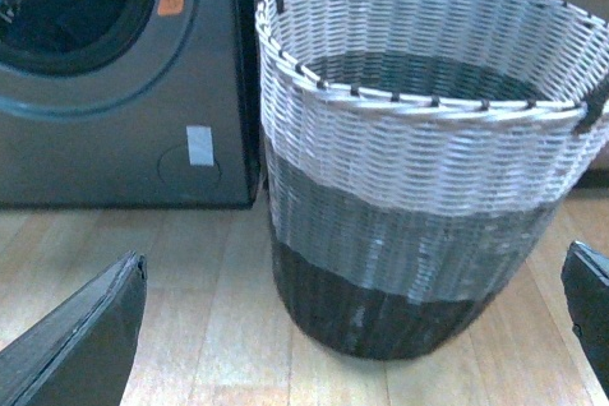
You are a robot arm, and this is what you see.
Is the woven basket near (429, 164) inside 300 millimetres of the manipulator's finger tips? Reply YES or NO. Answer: NO
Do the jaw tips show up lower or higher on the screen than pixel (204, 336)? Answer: higher
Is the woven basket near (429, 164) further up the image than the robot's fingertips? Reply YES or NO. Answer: YES
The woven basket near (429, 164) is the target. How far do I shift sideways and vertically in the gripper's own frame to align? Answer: right: 112 millimetres; down: 184 millimetres
